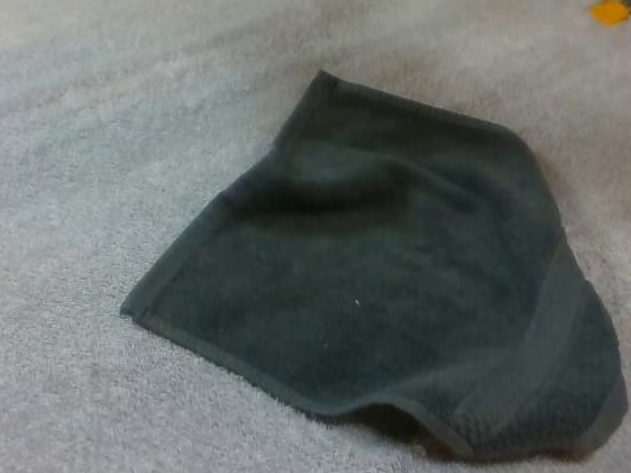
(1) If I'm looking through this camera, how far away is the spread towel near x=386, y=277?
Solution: 44.4 cm from the camera.
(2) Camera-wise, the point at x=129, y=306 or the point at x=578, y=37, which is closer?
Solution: The point at x=129, y=306 is nearer.
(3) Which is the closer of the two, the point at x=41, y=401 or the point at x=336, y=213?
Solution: Going with the point at x=41, y=401.
